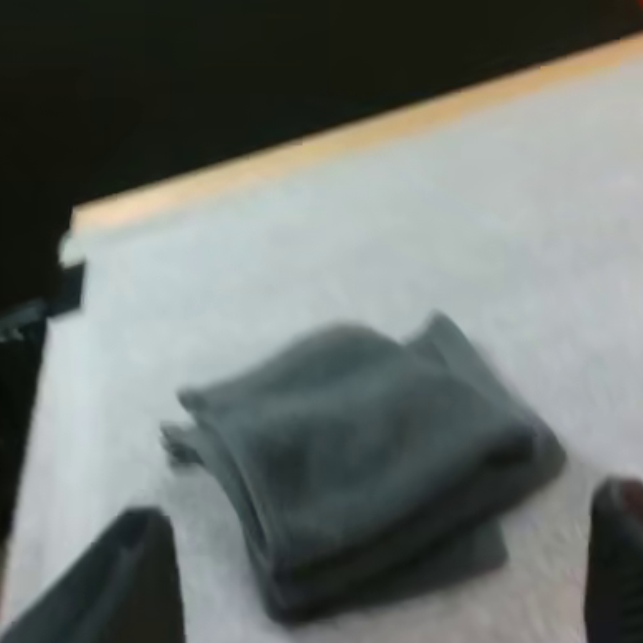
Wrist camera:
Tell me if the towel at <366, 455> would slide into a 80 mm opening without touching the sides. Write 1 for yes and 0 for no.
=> 0
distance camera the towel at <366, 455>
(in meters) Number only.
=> 0.482
